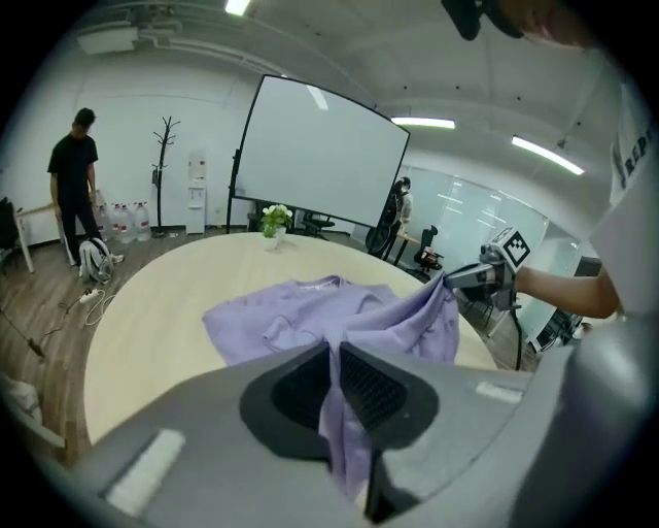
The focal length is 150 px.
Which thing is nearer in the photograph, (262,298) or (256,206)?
(262,298)

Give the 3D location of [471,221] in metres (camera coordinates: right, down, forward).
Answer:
(2.888, -0.945, 2.507)

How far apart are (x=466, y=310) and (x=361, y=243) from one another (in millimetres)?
3021

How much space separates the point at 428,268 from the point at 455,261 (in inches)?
24.51

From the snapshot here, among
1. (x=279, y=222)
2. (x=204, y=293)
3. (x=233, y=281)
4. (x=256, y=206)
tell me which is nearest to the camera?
(x=204, y=293)

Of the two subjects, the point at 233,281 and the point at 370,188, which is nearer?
the point at 233,281

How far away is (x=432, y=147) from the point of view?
274.5cm

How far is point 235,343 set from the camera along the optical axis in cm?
16.7

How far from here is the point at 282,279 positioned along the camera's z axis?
0.392m

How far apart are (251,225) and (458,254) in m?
3.713

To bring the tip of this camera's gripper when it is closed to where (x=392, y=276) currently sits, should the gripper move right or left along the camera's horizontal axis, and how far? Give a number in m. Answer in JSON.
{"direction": "right", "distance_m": 0.256}

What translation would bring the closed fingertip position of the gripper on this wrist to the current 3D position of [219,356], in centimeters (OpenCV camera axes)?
(-16.4, 7.2, 6.2)

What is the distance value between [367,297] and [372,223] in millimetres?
1115

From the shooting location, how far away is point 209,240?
462 mm

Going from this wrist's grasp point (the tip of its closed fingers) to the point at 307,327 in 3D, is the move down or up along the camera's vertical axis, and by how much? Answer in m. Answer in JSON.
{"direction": "down", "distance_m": 0.042}

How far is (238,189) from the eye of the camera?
2.981 ft

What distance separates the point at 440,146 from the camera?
2628 millimetres

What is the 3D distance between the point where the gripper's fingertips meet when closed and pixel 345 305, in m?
0.191

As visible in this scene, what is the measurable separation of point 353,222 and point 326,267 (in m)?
0.854

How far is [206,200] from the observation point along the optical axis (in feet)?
6.737

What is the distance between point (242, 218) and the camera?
103.35 inches

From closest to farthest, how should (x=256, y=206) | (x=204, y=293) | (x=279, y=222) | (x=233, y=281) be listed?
(x=204, y=293) → (x=233, y=281) → (x=279, y=222) → (x=256, y=206)

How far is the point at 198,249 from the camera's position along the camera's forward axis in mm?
393

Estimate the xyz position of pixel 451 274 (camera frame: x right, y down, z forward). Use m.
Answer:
(0.251, 0.017, 0.278)

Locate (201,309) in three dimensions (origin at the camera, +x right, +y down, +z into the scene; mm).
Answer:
(-233, 77, 226)

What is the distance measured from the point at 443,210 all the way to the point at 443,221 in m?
0.231
